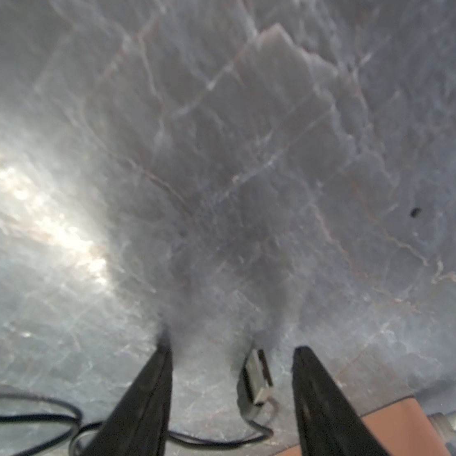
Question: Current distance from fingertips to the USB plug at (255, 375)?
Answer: 11 mm

